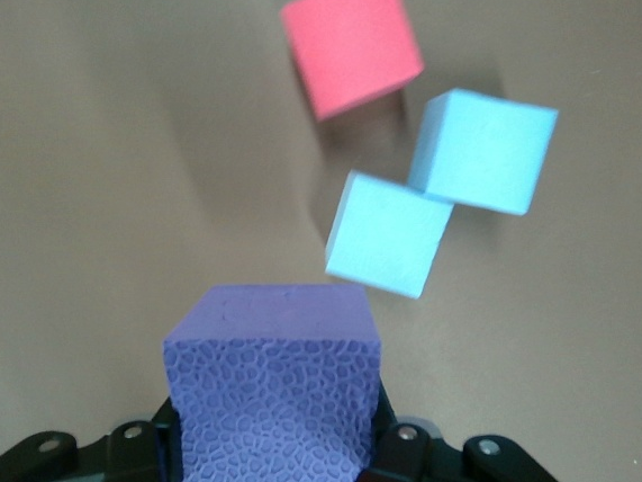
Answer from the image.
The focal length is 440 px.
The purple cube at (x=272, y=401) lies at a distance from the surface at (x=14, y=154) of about 30.0 cm.
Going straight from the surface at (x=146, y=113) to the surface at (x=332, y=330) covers 24.6 cm.
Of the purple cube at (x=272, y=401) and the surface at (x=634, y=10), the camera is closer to the purple cube at (x=272, y=401).
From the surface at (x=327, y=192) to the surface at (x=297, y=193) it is 2.2 cm.
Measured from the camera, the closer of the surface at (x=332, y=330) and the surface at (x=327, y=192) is the surface at (x=332, y=330).
